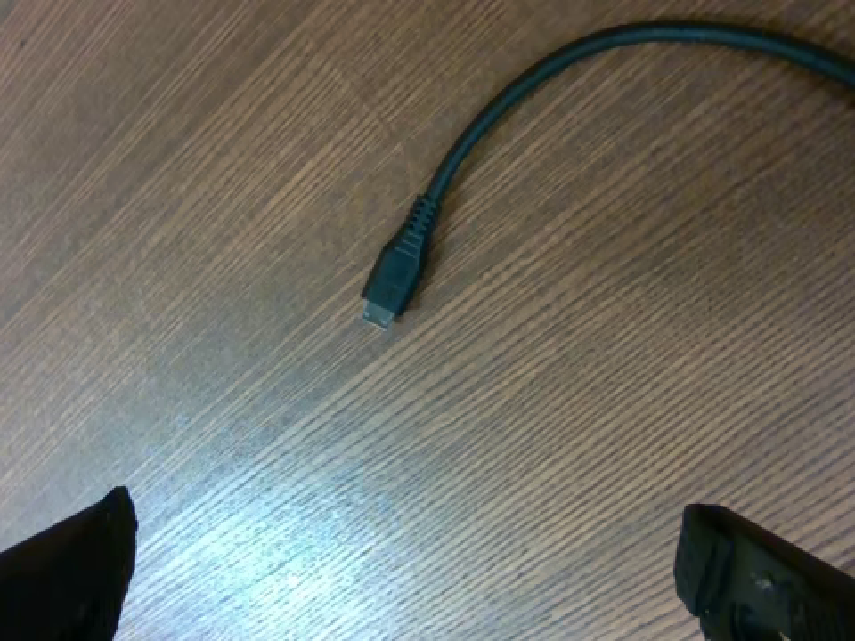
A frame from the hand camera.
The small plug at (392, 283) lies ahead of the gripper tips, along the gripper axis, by 10.6 cm.
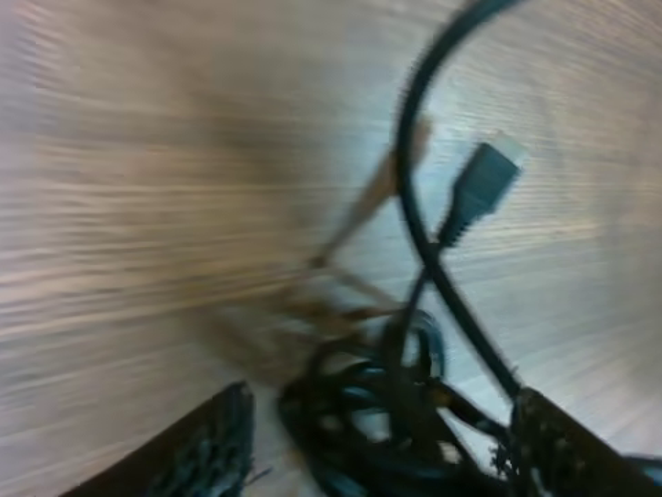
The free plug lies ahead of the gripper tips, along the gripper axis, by 10.0 cm.
